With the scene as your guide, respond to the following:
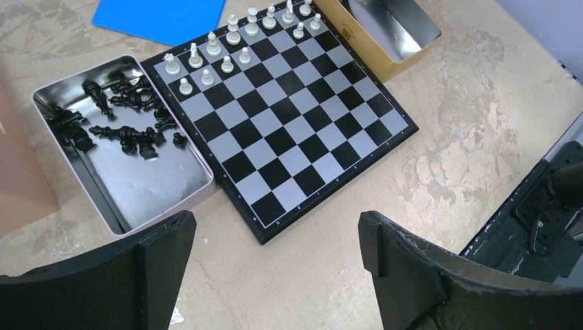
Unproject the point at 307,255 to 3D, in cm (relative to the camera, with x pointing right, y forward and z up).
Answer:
(1.4, 36.4, -10.8)

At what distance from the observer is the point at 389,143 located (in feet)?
1.36

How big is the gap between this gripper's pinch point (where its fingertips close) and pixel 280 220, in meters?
0.21

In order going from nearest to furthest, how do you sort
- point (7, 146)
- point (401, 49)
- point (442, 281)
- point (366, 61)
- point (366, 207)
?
1. point (442, 281)
2. point (7, 146)
3. point (366, 207)
4. point (366, 61)
5. point (401, 49)

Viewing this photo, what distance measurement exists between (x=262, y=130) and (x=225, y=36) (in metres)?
0.15

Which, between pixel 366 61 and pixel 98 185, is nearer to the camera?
pixel 98 185

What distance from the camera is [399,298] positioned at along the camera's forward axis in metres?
0.10

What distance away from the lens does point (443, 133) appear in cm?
45.9

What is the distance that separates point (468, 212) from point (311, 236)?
0.24m

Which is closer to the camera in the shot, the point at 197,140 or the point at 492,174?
the point at 197,140

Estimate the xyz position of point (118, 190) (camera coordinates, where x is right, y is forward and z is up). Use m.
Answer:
(-0.207, 0.342, -0.027)

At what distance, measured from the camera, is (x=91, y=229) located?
0.33 metres

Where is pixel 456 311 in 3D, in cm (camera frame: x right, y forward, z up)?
(3.7, 6.7, -3.3)

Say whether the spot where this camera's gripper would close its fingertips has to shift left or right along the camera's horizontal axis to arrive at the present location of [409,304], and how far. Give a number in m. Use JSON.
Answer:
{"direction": "right", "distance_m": 0.043}

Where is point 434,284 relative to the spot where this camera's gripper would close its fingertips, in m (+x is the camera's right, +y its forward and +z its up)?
(0.044, -0.071, -0.005)

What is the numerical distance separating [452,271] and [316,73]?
1.273ft

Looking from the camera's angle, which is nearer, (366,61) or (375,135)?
(375,135)

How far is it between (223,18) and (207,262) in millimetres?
352

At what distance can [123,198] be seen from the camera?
1.117ft

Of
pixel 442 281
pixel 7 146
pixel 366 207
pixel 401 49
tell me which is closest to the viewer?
pixel 442 281

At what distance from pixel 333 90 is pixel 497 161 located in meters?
0.28

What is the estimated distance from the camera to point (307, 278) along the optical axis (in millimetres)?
356

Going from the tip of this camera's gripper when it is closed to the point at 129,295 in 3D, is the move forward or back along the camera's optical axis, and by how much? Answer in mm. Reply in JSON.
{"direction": "back", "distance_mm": 60}

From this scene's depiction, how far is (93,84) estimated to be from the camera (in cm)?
35.4

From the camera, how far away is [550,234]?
42.5cm

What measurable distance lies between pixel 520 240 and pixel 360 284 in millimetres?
253

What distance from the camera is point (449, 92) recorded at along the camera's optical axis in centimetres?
48.7
